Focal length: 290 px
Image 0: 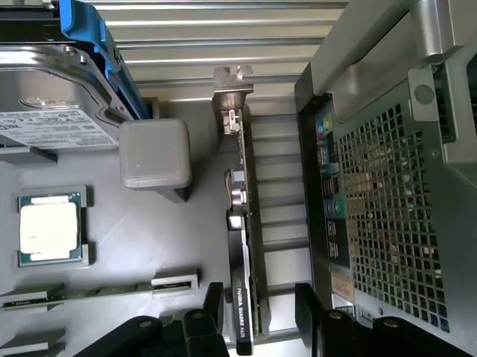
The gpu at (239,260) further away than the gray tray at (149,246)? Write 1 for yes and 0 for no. 0
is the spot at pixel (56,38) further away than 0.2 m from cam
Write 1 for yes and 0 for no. 0
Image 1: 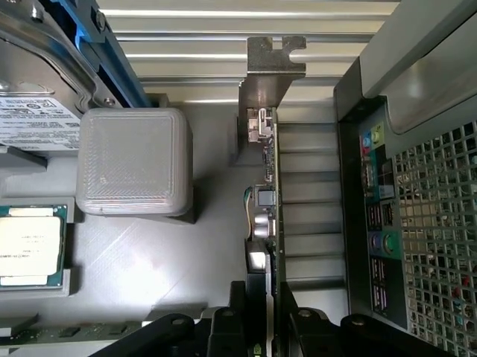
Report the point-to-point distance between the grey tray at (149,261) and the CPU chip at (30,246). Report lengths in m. 0.076 m
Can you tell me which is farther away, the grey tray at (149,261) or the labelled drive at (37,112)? The grey tray
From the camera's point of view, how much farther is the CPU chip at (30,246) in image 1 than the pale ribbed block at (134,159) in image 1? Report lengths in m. 0.114 m
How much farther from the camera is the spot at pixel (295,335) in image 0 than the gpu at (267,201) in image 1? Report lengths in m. 0.125 m
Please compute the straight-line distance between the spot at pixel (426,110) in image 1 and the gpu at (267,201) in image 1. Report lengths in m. 0.093 m
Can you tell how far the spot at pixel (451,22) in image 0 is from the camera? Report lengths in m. 0.120 m
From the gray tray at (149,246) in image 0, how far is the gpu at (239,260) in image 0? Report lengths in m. 0.104 m
